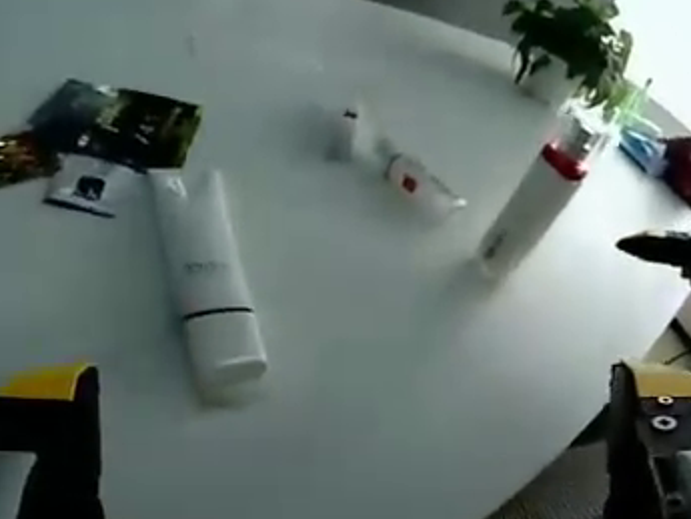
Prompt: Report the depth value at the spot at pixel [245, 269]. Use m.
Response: approx. 0.289 m

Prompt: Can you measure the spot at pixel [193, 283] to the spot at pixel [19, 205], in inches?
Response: approx. 6.2 in

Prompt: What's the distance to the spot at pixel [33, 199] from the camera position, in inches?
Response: approx. 9.8 in

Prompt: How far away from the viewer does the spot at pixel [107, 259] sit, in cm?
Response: approx. 24.9 cm

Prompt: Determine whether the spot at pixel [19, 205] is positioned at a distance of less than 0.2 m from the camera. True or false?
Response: false

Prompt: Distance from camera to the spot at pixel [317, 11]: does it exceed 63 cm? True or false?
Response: true

